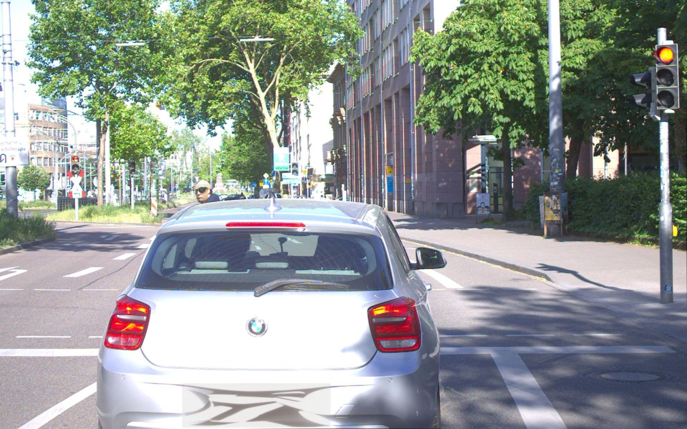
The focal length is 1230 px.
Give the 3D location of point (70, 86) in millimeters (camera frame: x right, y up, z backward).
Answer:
(-13611, 6162, -61558)

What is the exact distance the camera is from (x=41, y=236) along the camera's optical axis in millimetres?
33712

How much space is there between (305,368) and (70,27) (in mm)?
54030

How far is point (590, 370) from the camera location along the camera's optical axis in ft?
33.8

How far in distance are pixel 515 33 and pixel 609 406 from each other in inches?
1133

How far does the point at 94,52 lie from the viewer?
58.3 metres

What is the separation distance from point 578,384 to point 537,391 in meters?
0.54

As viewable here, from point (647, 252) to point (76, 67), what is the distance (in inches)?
1708

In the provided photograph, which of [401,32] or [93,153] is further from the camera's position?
[401,32]

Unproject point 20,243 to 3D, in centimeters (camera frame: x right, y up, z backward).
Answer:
(-789, -82, -3023)

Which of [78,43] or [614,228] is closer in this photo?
[614,228]

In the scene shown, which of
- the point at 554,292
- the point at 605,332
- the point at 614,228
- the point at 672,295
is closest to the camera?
the point at 605,332

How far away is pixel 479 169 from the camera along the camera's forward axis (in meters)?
66.4

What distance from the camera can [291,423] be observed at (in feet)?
19.3

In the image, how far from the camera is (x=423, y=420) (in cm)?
579

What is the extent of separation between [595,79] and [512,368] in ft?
89.5

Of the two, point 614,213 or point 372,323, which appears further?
point 614,213

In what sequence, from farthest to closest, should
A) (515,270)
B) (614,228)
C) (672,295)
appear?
1. (614,228)
2. (515,270)
3. (672,295)

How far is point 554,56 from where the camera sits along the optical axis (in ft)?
122

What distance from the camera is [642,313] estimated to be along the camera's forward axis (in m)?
15.0

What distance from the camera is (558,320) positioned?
14.2 metres

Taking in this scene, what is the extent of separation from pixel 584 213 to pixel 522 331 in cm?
2178

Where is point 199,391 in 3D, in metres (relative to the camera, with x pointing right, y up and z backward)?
(-0.66, -0.84, -5.69)
